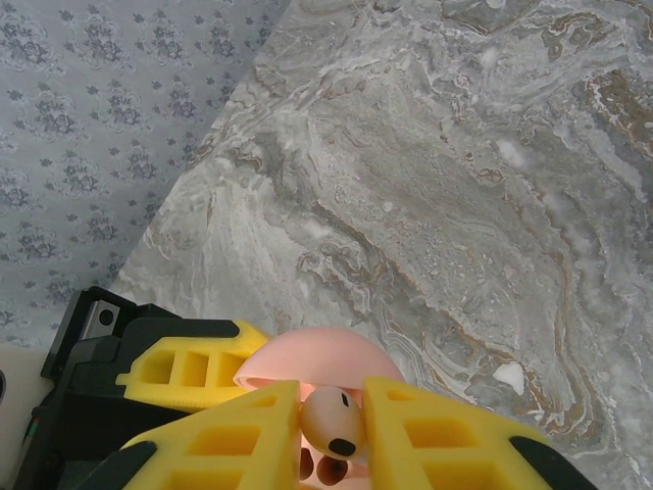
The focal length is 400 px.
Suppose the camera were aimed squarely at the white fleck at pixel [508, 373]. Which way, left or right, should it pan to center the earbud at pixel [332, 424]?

left

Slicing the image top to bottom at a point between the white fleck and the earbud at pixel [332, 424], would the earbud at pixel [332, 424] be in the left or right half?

left

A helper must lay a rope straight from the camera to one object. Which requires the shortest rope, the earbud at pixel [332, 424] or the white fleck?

the earbud

